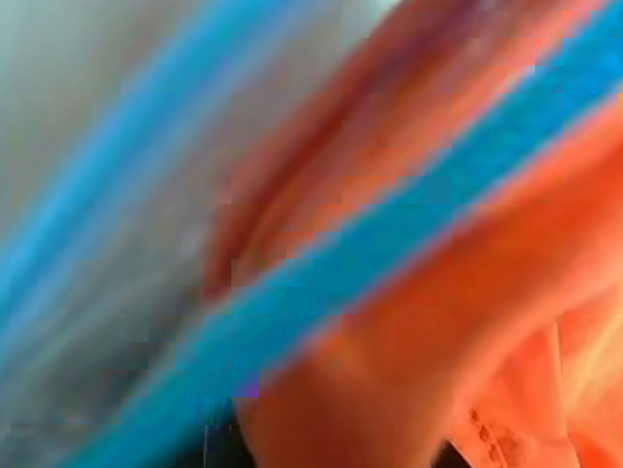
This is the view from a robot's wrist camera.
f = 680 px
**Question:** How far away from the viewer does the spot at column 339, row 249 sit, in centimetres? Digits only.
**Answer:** 6.3

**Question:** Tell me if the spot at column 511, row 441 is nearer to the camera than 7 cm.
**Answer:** No

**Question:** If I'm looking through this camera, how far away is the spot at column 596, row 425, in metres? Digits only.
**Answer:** 0.121

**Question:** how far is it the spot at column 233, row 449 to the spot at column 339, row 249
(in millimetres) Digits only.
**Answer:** 21

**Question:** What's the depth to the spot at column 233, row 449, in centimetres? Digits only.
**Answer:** 6.3

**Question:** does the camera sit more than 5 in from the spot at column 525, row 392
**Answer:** No

